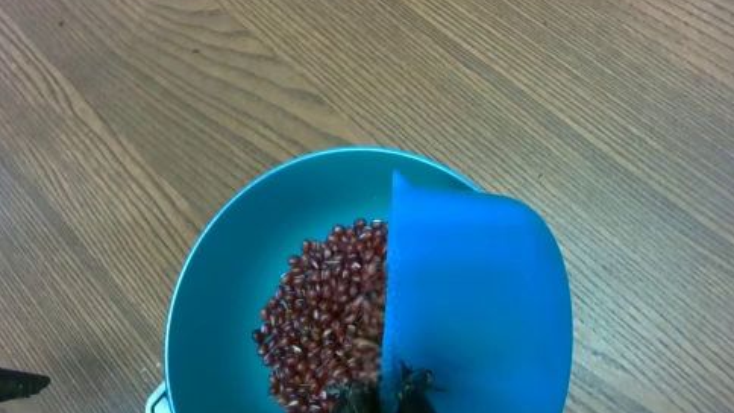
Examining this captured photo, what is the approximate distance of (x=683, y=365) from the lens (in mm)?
262

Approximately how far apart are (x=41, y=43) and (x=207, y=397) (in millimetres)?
342

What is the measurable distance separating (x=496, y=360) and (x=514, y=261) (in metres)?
0.022

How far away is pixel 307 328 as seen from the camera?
0.258 metres

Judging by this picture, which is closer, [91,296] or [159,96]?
[91,296]

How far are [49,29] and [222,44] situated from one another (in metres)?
0.154

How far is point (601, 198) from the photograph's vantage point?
29.5cm

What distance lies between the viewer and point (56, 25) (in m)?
0.415

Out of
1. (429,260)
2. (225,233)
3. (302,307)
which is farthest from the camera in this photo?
(302,307)

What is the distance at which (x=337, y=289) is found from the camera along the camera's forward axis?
259mm

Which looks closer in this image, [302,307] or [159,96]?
[302,307]

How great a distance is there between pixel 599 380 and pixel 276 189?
0.684 ft

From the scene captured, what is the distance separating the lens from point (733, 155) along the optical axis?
0.935 ft

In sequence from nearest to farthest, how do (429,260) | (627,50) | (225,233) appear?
(429,260) < (225,233) < (627,50)

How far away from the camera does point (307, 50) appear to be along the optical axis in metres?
0.363

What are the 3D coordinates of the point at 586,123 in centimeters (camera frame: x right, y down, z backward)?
(14.1, -5.3, -30.8)

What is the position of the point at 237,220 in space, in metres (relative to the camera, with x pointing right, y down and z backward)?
(-0.061, 0.007, -0.236)

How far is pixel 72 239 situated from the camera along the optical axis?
36.2 centimetres

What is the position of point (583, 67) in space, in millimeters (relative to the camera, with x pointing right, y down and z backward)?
(143, -91, -318)

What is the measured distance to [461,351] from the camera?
0.340 feet

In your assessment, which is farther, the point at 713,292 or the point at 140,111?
the point at 140,111

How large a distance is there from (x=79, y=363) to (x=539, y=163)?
1.090 ft

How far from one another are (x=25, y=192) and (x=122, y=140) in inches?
3.31
